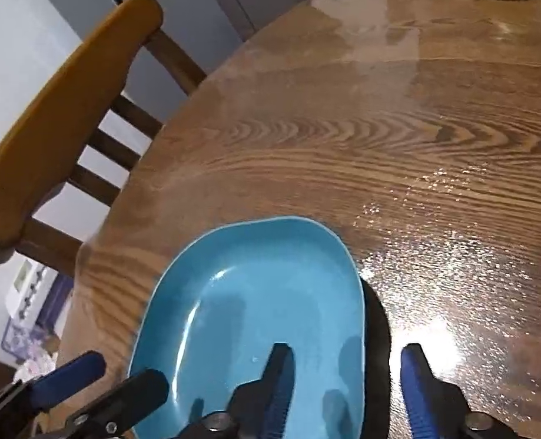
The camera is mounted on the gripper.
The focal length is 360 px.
What's the depth to the teal plate at <254, 328> in centimetres?
17.8 centimeters

pixel <222, 261> further from lens than pixel <245, 14>
Yes or no?
No

Determine whether pixel <414, 240> is located at a distance greater than 8 centimeters from the camera. Yes or no?
Yes

